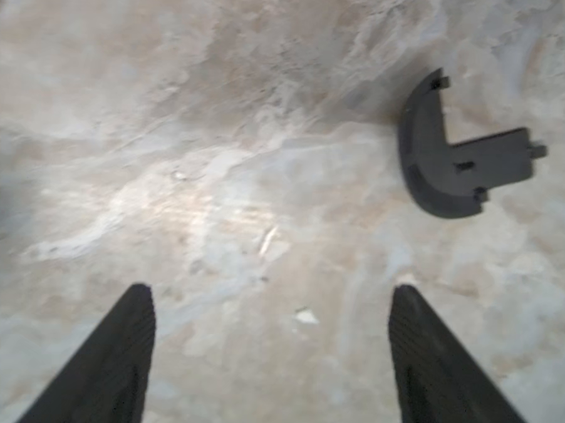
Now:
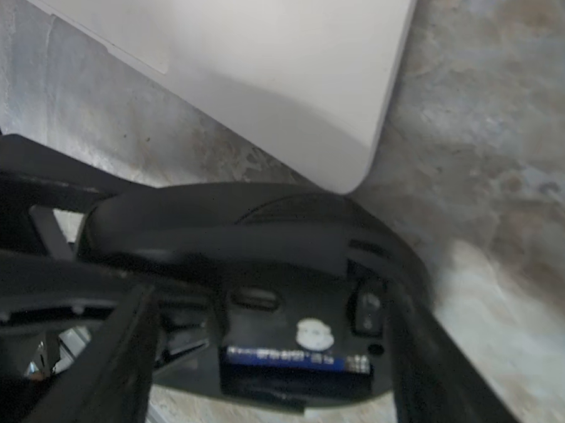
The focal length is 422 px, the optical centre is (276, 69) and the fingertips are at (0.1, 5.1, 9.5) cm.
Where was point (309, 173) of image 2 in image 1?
out of view
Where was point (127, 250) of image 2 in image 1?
out of view
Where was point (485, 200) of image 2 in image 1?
[20, 266]
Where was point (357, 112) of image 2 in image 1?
out of view
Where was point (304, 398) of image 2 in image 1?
out of view
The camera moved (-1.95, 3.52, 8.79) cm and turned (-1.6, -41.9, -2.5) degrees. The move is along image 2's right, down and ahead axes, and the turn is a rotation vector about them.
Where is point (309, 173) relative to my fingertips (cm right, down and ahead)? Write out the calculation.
In image 1: out of view, so can't triangulate
Depth by eye: about 14.1 cm
Right of the camera: about 1.1 cm
Down from the camera: about 3.3 cm
From the fingertips = (right, down, depth) - fingertips = (1.1, 3.3, 14.1) - (0.1, 5.1, 9.5) = (1.0, -1.8, 4.6) cm
If I closed now, would that point be between the fingertips? no
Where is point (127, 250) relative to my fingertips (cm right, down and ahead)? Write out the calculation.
In image 1: out of view, so can't triangulate
Depth by eye: about 10.6 cm
Right of the camera: about -3.7 cm
Down from the camera: about 4.3 cm
From the fingertips = (right, down, depth) - fingertips = (-3.7, 4.3, 10.6) - (0.1, 5.1, 9.5) = (-3.8, -0.8, 1.1) cm
If I closed now, would that point be between the fingertips? maybe
